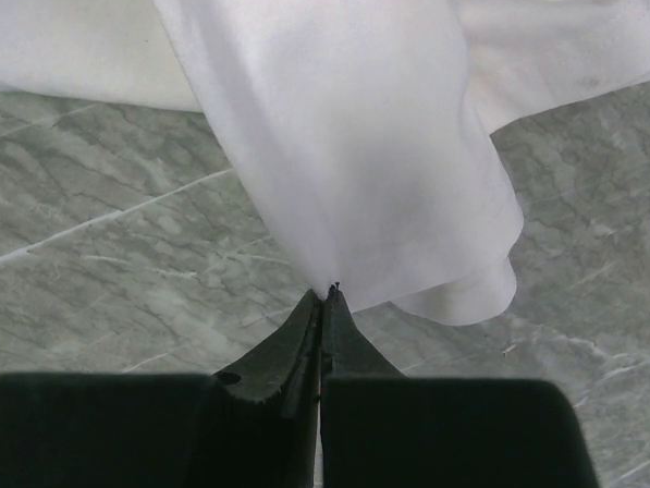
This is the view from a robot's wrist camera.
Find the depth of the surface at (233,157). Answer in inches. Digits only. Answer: 6.0
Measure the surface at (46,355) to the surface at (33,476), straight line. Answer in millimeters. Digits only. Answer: 211
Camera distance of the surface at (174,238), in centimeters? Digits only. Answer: 18.3
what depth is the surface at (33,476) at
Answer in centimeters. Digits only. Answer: 3.0
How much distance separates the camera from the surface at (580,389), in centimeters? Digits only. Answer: 27.8
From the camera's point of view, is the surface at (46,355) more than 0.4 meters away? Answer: no
